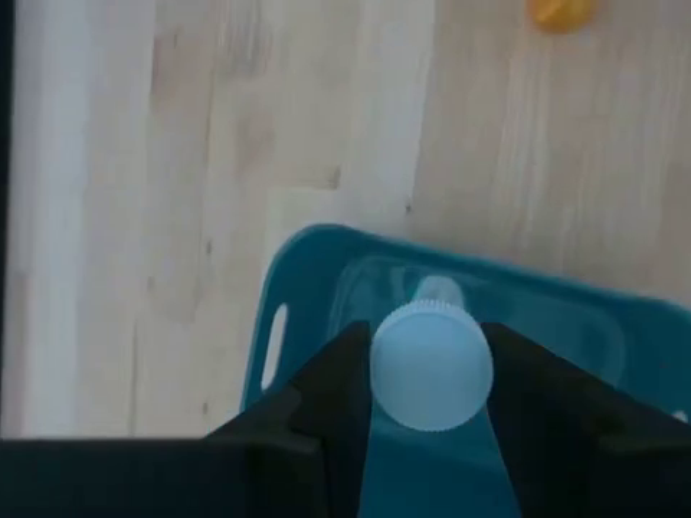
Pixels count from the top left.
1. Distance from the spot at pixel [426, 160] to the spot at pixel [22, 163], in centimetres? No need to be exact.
30 centimeters
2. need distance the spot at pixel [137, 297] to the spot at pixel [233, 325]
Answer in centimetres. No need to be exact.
8 centimeters
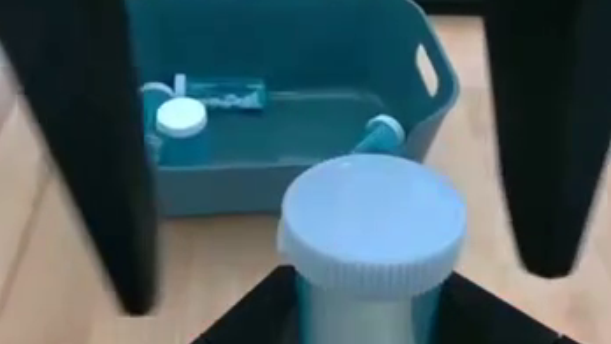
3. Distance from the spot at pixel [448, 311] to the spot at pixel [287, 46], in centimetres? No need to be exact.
34 centimeters
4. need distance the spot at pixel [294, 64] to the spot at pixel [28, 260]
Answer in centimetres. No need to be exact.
22 centimeters
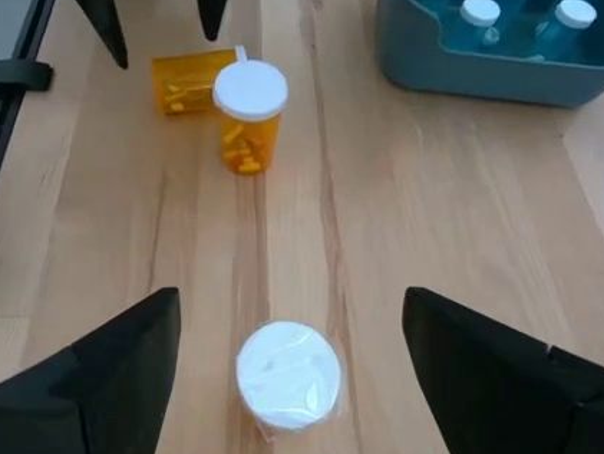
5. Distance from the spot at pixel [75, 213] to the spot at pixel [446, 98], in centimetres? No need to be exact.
30 centimeters
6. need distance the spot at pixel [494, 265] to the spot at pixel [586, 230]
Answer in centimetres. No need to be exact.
8 centimeters
